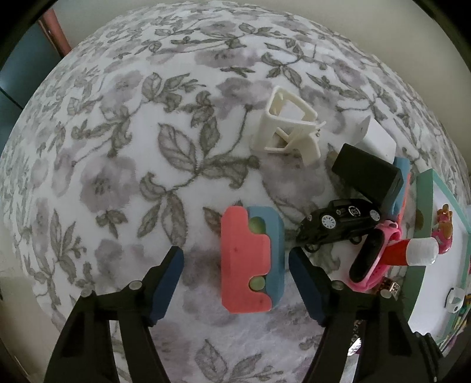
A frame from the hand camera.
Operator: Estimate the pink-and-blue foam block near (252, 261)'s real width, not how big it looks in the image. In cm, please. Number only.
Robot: 4.2
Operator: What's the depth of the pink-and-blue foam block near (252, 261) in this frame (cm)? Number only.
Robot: 10.8
